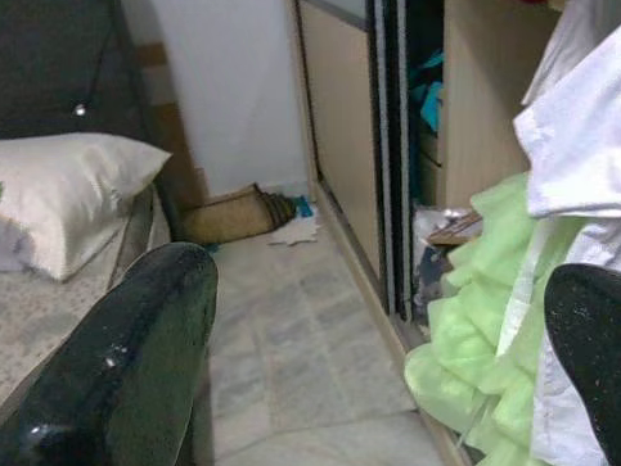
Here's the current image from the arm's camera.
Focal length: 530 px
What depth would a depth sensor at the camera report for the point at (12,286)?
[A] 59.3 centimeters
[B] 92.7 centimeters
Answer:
B
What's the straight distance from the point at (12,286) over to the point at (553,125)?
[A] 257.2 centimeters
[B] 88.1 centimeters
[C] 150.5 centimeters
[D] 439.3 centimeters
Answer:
B
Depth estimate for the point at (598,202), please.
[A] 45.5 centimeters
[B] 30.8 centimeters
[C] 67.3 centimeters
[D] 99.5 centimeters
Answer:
A
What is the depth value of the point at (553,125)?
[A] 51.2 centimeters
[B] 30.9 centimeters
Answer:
A
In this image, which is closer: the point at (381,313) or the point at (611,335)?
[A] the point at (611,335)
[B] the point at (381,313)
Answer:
A
